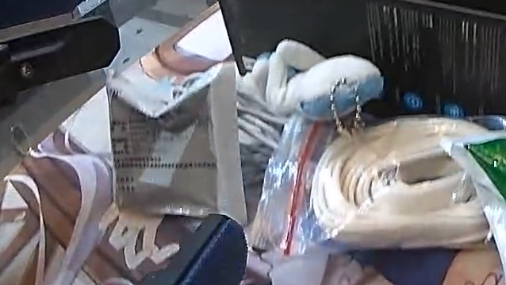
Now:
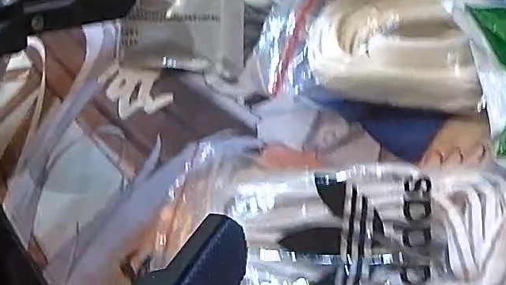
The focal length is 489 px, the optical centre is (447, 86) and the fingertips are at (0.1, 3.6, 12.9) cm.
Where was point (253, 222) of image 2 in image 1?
out of view
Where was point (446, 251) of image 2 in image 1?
out of view
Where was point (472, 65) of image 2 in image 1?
[476, 200]
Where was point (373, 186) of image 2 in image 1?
out of view
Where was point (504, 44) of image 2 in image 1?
out of view
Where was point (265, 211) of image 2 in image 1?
out of view
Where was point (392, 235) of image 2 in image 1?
out of view
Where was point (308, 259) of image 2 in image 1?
out of view
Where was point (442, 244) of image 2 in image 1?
out of view
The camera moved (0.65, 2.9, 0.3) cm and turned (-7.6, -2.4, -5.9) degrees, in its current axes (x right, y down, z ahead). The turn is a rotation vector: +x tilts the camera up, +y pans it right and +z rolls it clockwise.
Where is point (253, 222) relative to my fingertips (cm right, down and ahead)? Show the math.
Match in image 1: out of view, so can't triangulate
Estimated depth ≈ 13.6 cm
Right of the camera ≈ -5.9 cm
Down from the camera ≈ 4.2 cm
From the fingertips = (right, down, depth) − fingertips = (-5.9, 4.2, 13.6) − (0.1, 3.6, 12.9) = (-6.0, 0.6, 0.7) cm
Between the fingers? no
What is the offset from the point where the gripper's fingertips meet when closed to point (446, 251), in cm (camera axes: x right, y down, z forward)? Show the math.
Match in image 1: out of view, so can't triangulate
Estimated depth ≈ 13.0 cm
Right of the camera ≈ 0.0 cm
Down from the camera ≈ 4.6 cm
From the fingertips = (right, down, depth) − fingertips = (0.0, 4.6, 13.0) − (0.1, 3.6, 12.9) = (-0.1, 1.0, 0.1) cm
Between the fingers? yes
